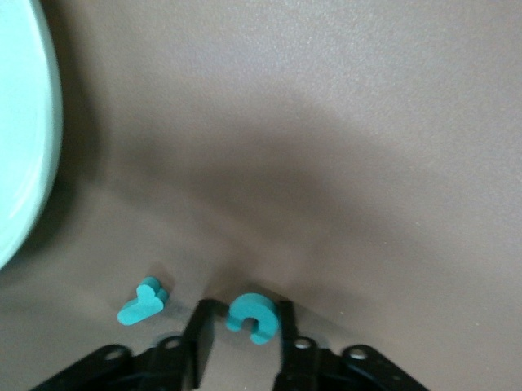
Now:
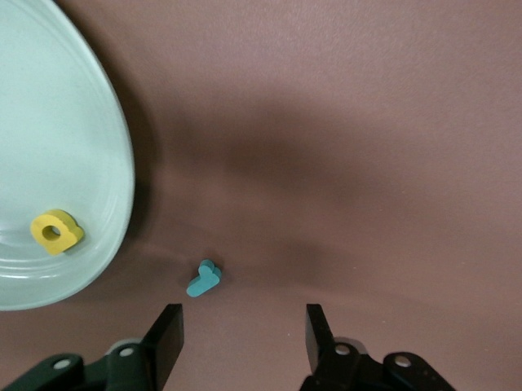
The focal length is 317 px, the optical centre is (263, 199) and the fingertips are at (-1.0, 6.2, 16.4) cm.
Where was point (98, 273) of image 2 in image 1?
out of view
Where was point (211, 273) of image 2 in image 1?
[153, 295]
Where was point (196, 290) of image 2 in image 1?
[130, 317]
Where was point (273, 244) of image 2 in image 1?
[241, 269]
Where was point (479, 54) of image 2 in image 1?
out of view
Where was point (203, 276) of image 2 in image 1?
[142, 299]
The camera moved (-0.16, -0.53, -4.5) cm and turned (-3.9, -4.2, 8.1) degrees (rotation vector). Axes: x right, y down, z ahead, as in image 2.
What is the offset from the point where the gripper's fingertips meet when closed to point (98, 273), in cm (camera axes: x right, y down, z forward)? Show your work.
Match in image 1: out of view, so can't triangulate
Depth ≈ 17.6 cm
Right of the camera ≈ -9.3 cm
Down from the camera ≈ 4.2 cm
Offset = (right, down, depth) - fingertips = (-9.3, 4.2, 17.6) - (-1.0, 6.2, 16.4) = (-8.3, -2.0, 1.2) cm
Would the fingertips close on that exact spot? no
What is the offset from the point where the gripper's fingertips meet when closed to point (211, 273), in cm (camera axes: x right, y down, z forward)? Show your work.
Match in image 1: (153, 295)
Lens distortion: small
Corrected for the turn = (153, 295) rotated by (3.9, 4.2, -8.1) degrees = (193, 282)
Disparity in x = 193 - 211 = -18 px
Pixels from centre = 193 - 263 = -70 px
Depth = (focal length × move right - pixels from centre × move ahead) / disparity = (317 × (-0.16) - (-70) × (-4.5)) / (-18) = (-50.72 - 315) / (-18) = -365.72 / (-18) = 20.3 cm
Right of the camera = (x - centre x) × depth / focal length = (211 - 263) × 20.3 / 317 = -3.3 cm
Down from the camera = (y - centre y) × depth / focal length = (273 - 199) × 20.3 / 317 = 4.7 cm
Offset = (right, down, depth) - fingertips = (-3.3, 4.7, 20.3) - (-1.0, 6.2, 16.4) = (-2.3, -1.5, 3.9) cm
Would the fingertips close on that exact spot? no
